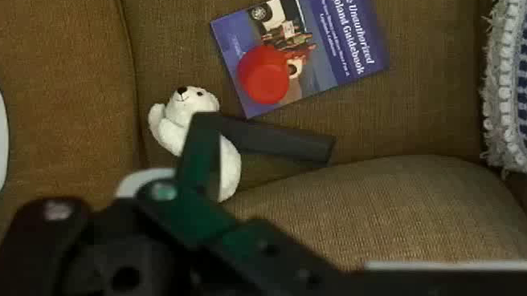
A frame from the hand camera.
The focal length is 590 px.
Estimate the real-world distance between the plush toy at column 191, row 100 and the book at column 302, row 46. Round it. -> 7 inches
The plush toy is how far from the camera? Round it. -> 32 inches
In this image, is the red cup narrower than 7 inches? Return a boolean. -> True
